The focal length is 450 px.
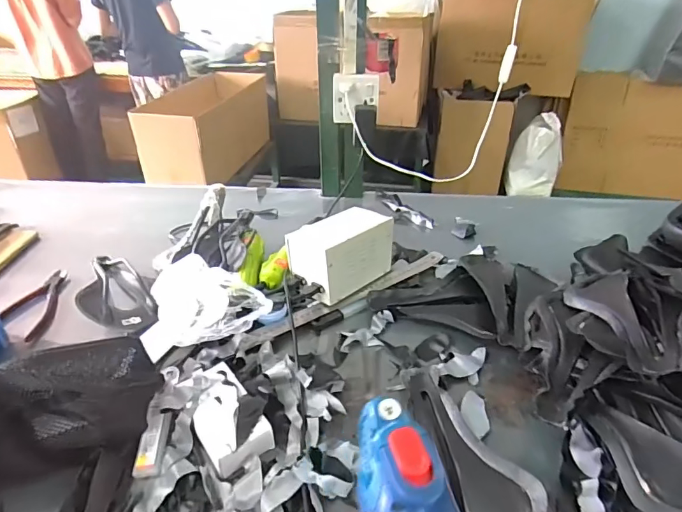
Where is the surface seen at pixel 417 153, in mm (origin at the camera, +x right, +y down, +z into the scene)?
(460, -615, 2678)

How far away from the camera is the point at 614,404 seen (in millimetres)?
488

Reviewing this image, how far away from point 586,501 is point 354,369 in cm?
28.3

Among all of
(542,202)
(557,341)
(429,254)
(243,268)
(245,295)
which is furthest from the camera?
(542,202)

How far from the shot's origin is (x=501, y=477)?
0.445 metres

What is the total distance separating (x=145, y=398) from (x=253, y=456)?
139 millimetres

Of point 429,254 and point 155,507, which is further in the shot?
point 429,254

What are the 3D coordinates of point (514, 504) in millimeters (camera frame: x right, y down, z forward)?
(163, 234, 420)

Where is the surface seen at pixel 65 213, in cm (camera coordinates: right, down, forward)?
(-62.7, -9.6, 101.9)

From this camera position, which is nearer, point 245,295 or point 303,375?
point 303,375

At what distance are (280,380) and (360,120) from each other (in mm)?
512

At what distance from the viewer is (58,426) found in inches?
17.64

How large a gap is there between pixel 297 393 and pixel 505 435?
0.245 meters

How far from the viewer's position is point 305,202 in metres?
1.041

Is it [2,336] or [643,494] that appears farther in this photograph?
[2,336]

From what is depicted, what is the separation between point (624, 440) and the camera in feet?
1.445

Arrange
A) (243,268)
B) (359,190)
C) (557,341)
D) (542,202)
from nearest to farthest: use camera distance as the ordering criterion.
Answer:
1. (557,341)
2. (243,268)
3. (542,202)
4. (359,190)

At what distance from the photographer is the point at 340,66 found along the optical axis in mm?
873

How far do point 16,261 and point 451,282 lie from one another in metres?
0.786

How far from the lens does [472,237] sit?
887 millimetres

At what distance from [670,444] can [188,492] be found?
1.534ft

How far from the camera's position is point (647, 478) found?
0.405 m

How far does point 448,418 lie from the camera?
511 mm
